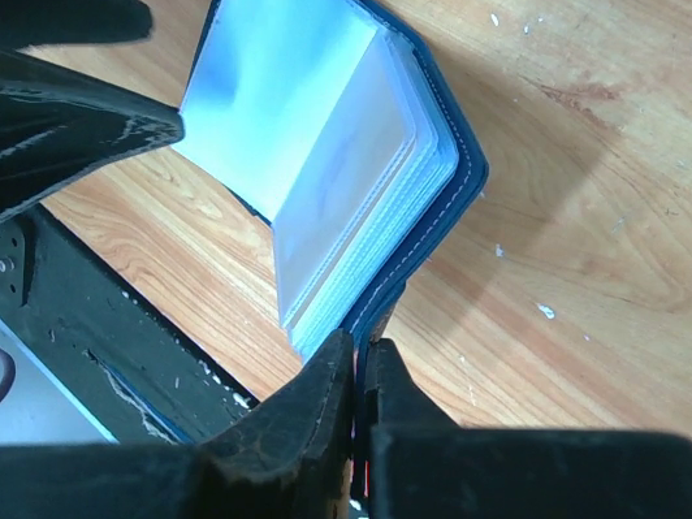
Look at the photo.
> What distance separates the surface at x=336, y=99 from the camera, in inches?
About 8.1 in.
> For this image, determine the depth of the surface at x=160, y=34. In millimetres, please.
Somewhere near 258 mm.
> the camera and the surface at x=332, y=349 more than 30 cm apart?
no
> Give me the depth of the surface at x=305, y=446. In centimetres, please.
I'd say 7.5 cm.
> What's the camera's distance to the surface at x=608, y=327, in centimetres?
Depth: 17.7 cm.
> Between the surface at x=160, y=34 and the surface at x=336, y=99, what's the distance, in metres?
Approximately 0.105 m.
